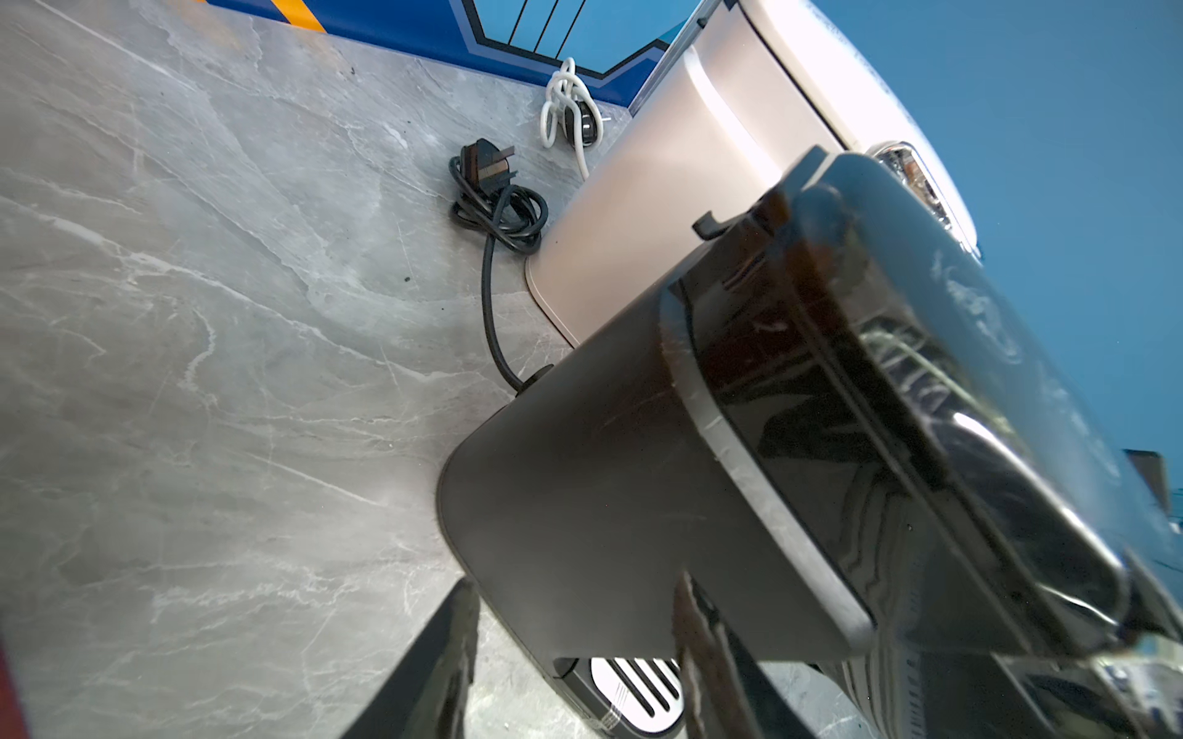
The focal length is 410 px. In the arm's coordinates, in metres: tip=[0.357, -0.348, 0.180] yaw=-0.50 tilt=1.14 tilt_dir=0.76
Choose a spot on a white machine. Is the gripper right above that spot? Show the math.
White machine: at (770, 88)
Going straight down, the gripper lands at: (401, 625)
Gap right in the image ≈ 0.079 m
Gap up in the image ≈ 0.211 m
Image right, in the arm's axes = (cos(yaw), sin(yaw)) = (cos(-0.50), sin(-0.50)) = (0.878, -0.479)
Image up, in the arm's axes = (-sin(yaw), cos(yaw)) = (0.479, 0.878)
Move = gap right × image right + gap up × image up = 0.079 × (0.878, -0.479) + 0.211 × (0.479, 0.878) = (0.170, 0.147) m
New position = tip + move = (0.357, -0.348) + (0.170, 0.147) = (0.527, -0.201) m
Distance to move = √(0.170² + 0.147²) = 0.225 m
Lined up (within 0.02 m)? 0.225 ≥ 0.02, so no
